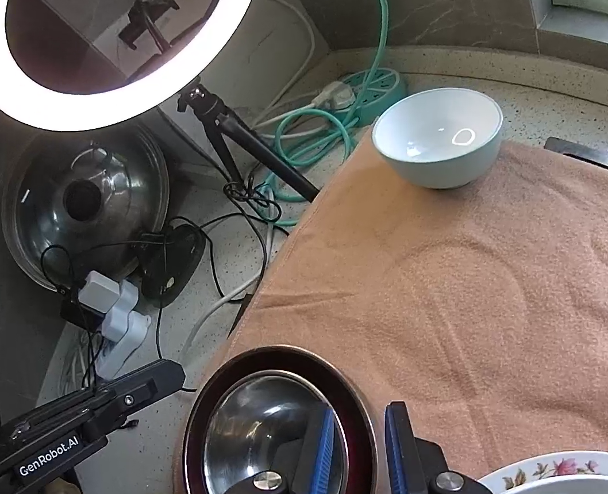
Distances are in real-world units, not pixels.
[request] how far away is the spot at pixel 219,462 from the spot at pixel 237,422
[reply] ~3.3 centimetres
[request] how far away is the spot at pixel 106,115 from the spot at pixel 547,82
[reply] ~47.9 centimetres
[request] how far away is the spot at pixel 169,258 from the spot at pixel 530,224
[reply] ~47.2 centimetres
[request] What's the depth to the spot at pixel 237,422?
[reply] ~21.3 centimetres
[request] What's nearer the camera in this picture, the spot at pixel 106,115 or the spot at pixel 547,82?
[reply] the spot at pixel 106,115
[request] Camera-to-spot at pixel 169,258 range?
[reply] ~51.5 centimetres
[request] how far away is the spot at pixel 219,462 from the camera in this shot
[reply] ~20.4 centimetres
[request] Say the depth of the spot at pixel 530,224.
[reply] ~23.3 centimetres
